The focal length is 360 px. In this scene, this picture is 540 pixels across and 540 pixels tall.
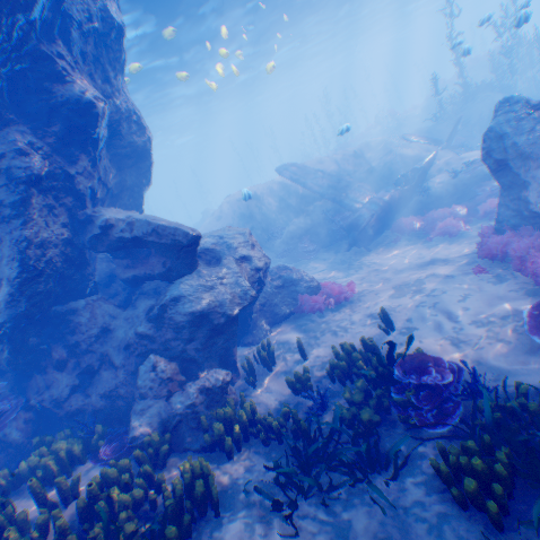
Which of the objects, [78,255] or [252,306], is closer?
[78,255]

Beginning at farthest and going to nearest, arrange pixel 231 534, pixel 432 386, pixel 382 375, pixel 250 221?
pixel 250 221 > pixel 382 375 > pixel 432 386 > pixel 231 534

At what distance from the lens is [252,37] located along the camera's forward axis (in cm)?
2714

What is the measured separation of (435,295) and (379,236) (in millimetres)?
7135

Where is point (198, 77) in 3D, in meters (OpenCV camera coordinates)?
(-6.11, -16.32, 30.45)

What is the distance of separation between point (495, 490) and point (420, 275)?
737cm

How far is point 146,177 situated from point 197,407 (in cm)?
869

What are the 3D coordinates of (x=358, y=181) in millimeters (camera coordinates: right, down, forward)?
(4958, -4975, 20418)

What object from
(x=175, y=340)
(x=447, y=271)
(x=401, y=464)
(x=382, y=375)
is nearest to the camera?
(x=401, y=464)

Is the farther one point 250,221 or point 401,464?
point 250,221

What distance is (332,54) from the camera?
51.3m

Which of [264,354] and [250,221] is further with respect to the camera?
[250,221]

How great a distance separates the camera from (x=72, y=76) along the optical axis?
8.45 metres

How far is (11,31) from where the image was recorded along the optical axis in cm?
673

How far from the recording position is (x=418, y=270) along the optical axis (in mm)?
11658

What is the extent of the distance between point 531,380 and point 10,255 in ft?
33.7

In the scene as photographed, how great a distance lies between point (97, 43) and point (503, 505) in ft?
40.6

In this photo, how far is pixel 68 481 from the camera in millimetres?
6620

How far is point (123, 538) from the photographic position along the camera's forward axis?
5.05 m

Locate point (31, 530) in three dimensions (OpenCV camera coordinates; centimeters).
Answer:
(-352, 383, 523)

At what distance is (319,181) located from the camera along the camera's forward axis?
1958 cm

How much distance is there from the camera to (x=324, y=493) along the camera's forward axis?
5608mm

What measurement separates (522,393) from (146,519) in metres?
6.04
